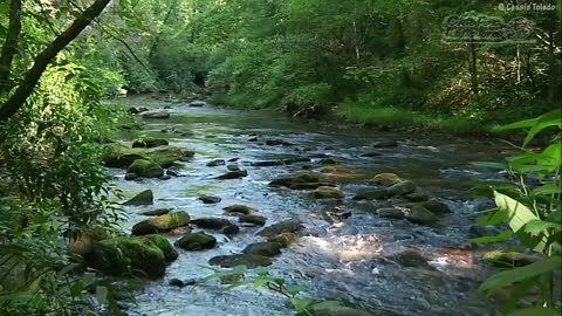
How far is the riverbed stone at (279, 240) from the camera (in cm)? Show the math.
Endpoints: (267, 241), (295, 234)
Real size ≈ 36.8 cm
Size in the image = √((295 - 267)² + (241 - 234)²) = 29 px
Focal length ≈ 570 px
Distance = focal length · real size / size in the image = 570 · 36.8 / 29 = 723.3 cm
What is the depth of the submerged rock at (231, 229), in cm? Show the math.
Endpoints: (222, 233), (239, 227)
Real size ≈ 24.4 cm
Size in the image = √((239 - 222)² + (233 - 227)²) = 18 px
Distance = focal length · real size / size in the image = 570 · 24.4 / 18 = 772.7 cm
